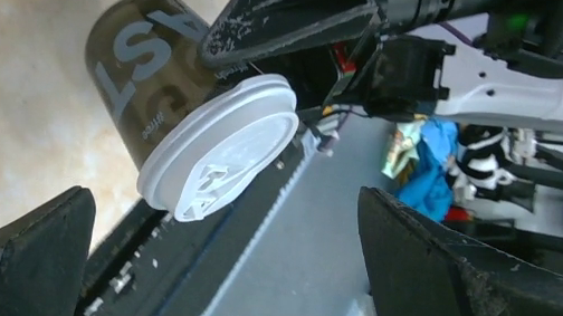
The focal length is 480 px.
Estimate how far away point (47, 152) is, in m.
0.30
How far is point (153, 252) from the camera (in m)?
0.39
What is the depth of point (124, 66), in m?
0.23
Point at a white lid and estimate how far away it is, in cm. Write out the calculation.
Pixel: (207, 160)
Opposite edges: (159, 208), (286, 81)
Apparent size = sqrt((286 - 159)^2 + (208 - 81)^2) = 180 px
True size: about 8.2 cm
Distance from the camera = focal length * true size / apparent size = 480 * 8.2 / 180 = 21.9 cm
